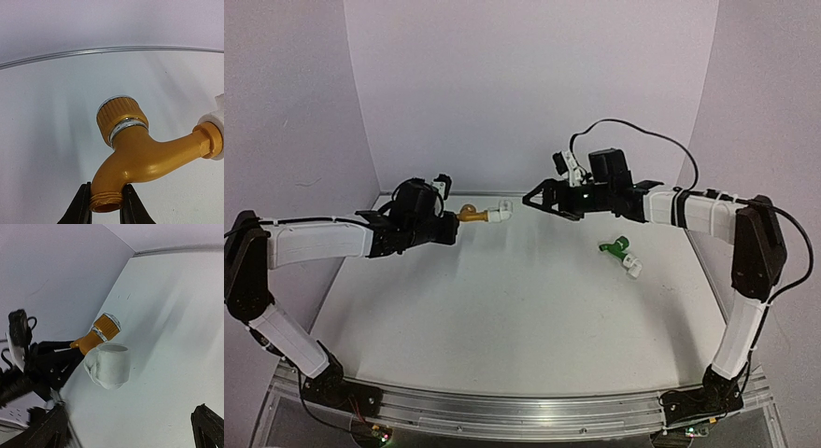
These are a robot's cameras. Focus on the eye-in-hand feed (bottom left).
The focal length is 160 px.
**Camera view: the white elbow fitting at pixel <109, 364> left or right of the gripper?**
Left

**How far forward of the tool tip is the white elbow fitting at pixel <109, 364>, along the tool axis?**
0.076 m

